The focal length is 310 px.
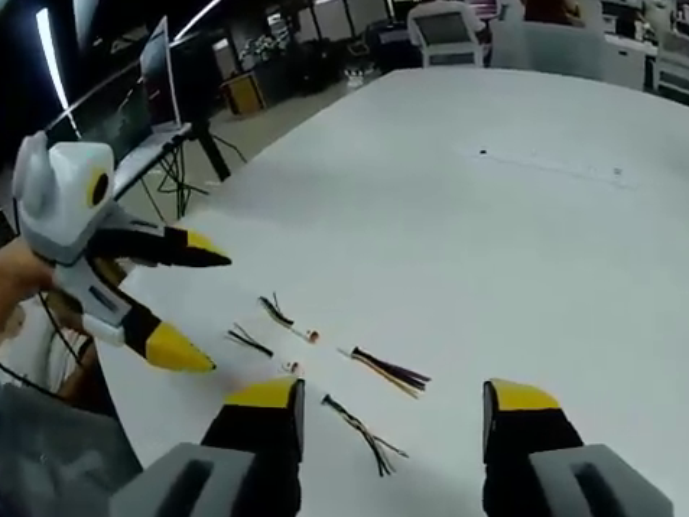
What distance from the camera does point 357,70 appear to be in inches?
149.83

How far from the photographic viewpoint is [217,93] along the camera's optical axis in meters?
4.018

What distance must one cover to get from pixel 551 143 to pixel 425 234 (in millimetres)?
285

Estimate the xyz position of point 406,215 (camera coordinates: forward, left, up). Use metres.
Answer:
(0.352, -0.073, 0.051)

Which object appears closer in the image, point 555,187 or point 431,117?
point 555,187

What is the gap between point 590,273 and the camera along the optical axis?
21.5cm

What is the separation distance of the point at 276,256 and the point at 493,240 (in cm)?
25.5

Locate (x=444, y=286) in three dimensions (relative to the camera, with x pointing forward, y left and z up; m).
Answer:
(0.266, -0.091, -0.026)

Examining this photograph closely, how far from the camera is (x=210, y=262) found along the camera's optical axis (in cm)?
24.9

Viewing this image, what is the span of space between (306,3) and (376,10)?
3.772 ft

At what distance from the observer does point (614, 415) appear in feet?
0.426

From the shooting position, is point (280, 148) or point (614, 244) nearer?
point (614, 244)

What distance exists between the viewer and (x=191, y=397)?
0.862 ft

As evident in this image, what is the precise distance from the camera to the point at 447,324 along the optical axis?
0.239 metres

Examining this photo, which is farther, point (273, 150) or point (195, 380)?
point (273, 150)

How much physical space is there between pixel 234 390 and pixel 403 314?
176 mm

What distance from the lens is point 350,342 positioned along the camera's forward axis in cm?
25.8

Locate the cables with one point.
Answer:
[384, 368]
